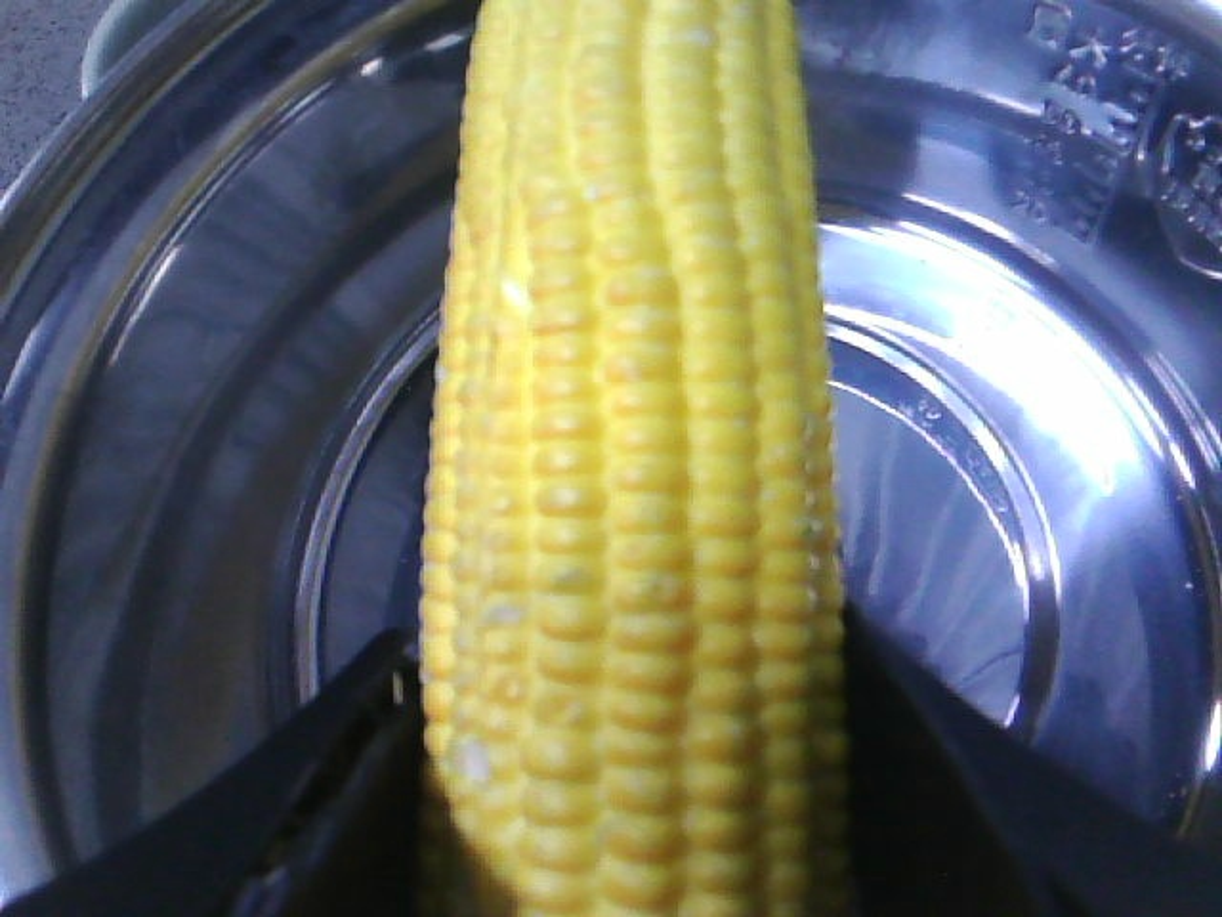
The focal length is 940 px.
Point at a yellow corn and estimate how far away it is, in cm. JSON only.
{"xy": [632, 438], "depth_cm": 8.8}
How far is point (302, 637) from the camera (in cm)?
20.4
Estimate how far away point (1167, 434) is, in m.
0.183
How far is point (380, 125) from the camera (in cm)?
18.4
